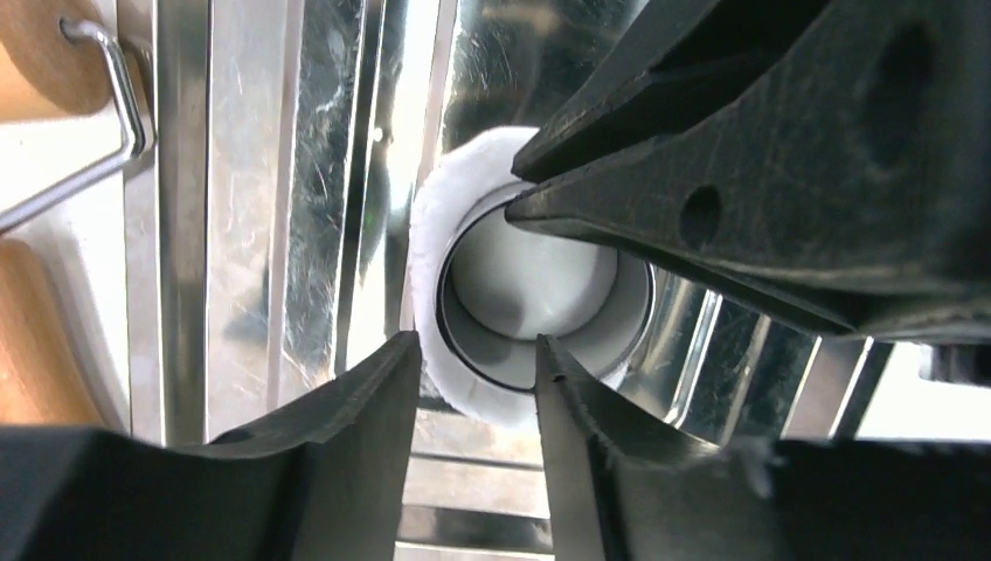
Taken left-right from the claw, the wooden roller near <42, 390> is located 13.5 cm left.
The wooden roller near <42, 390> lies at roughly 15.5 cm from the camera.
